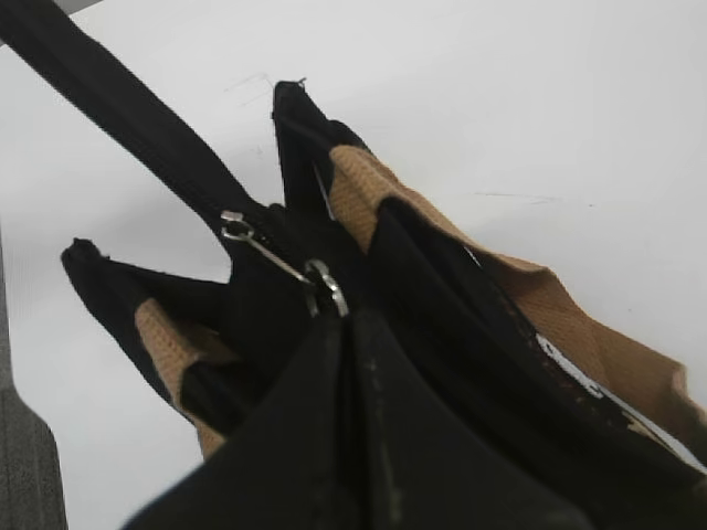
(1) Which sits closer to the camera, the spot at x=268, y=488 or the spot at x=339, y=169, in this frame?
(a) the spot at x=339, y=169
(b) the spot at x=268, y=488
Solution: b
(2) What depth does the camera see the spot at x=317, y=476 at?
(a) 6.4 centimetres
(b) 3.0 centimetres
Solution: a
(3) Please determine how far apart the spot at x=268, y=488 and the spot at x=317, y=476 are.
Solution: 0.6 centimetres.
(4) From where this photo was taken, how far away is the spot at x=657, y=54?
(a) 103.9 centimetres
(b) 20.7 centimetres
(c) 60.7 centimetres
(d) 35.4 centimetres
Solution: d
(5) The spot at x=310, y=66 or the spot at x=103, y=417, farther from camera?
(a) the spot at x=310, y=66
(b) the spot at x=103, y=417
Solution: a
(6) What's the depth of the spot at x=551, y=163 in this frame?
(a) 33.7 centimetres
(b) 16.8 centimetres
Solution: a
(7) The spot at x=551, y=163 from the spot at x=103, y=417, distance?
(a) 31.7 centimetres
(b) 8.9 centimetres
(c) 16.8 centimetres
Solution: a
